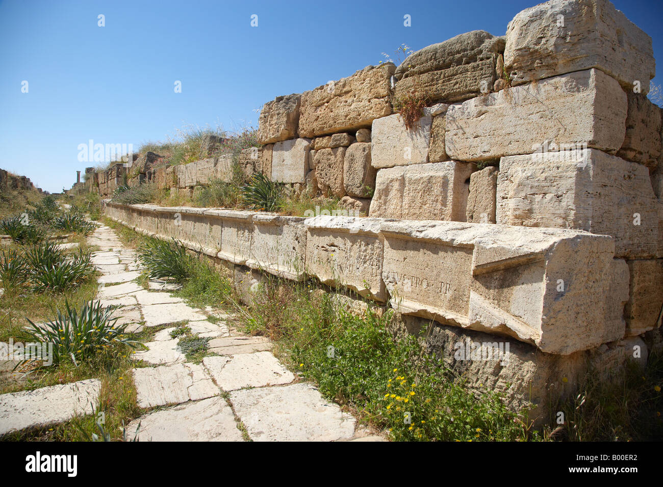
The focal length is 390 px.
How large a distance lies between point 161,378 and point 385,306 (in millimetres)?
1888

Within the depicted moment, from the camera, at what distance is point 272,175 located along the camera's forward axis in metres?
6.10

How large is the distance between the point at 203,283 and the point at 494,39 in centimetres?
476

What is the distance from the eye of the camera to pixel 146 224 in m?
10.1

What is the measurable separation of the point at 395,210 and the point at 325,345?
156cm

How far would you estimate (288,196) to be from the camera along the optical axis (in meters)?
5.68

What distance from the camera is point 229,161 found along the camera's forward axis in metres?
7.45

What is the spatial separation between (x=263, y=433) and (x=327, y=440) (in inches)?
15.5

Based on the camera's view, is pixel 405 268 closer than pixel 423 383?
No

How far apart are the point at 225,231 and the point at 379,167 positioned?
9.45ft

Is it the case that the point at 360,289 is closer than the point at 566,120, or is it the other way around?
the point at 566,120

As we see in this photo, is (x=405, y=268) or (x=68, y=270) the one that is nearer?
(x=405, y=268)

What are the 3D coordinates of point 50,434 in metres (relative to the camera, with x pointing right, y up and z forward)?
(-1.65, -1.12, 2.27)

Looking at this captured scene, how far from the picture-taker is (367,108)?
4.43 metres

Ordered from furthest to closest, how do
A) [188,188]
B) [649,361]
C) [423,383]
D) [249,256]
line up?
1. [188,188]
2. [249,256]
3. [649,361]
4. [423,383]

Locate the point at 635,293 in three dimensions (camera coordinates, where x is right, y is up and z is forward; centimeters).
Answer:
(228, -37, 291)

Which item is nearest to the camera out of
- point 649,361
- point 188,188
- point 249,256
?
point 649,361

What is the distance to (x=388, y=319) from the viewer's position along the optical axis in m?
3.18

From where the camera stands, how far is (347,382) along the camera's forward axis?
2.86 metres

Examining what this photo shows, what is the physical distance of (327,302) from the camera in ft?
12.1

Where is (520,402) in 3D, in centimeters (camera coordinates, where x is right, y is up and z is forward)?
(113, -95, 232)

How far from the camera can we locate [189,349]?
3688 millimetres
